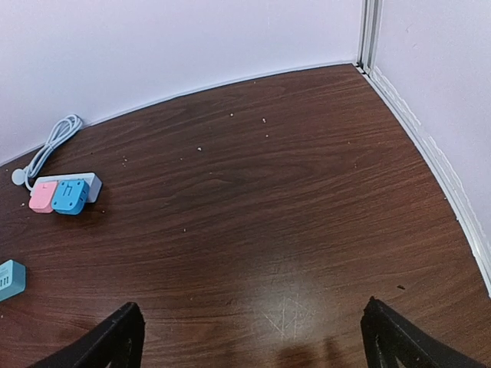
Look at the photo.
How far across, left or right, is the pink cube socket from the jaws? Report lengths in centimetres. Tell me briefly. Answer: Around 35.1 centimeters left.
After a 50 centimeters push forward along its pointing axis, is the end effector still shy of the pink cube socket? True or false? Answer: False.
